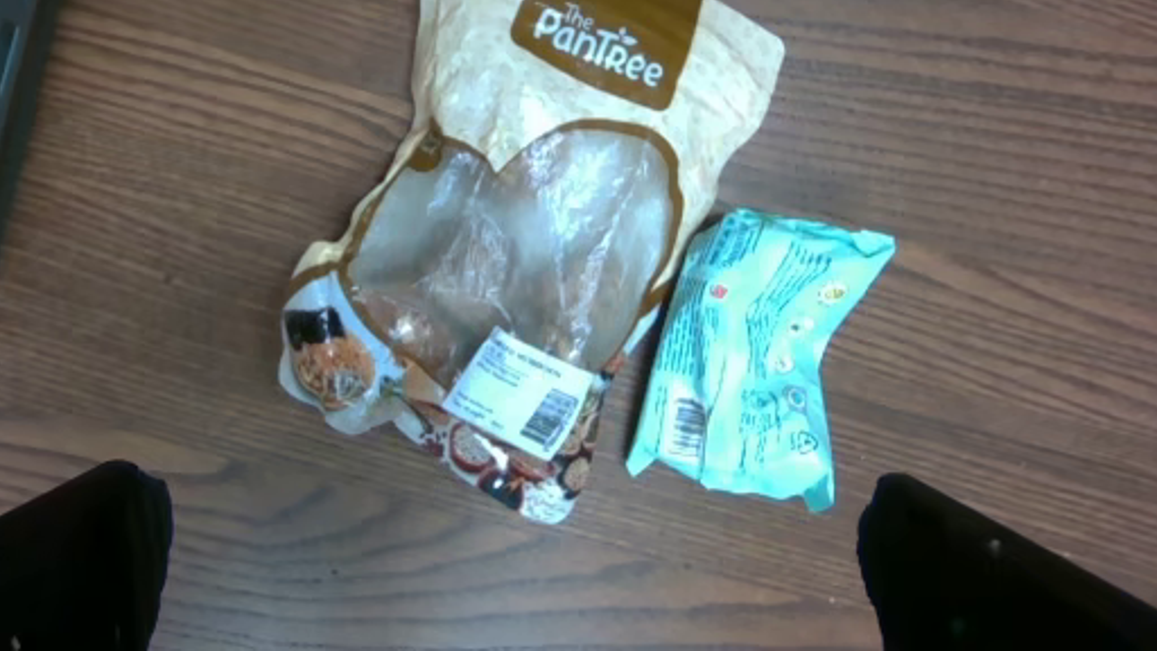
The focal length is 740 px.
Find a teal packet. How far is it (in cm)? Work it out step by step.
Location: (780, 274)
Edge pixels: (727, 492), (794, 219)
Size in pixels = √((794 - 727)² + (492 - 219)²) = 281 px
Real size ≈ 11.2 cm
Depth = focal length · real size / size in pixels = 740 · 11.2 / 281 = 29.5 cm
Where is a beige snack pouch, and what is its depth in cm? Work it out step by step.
Location: (468, 313)
Edge pixels: (398, 152), (668, 279)
Size in pixels = √((668 - 398)² + (279 - 152)²) = 298 px
Real size ≈ 11.9 cm
Depth = focal length · real size / size in pixels = 740 · 11.9 / 298 = 29.6 cm
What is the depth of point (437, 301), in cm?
27.2
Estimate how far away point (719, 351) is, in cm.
28.7
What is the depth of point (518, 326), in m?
0.277
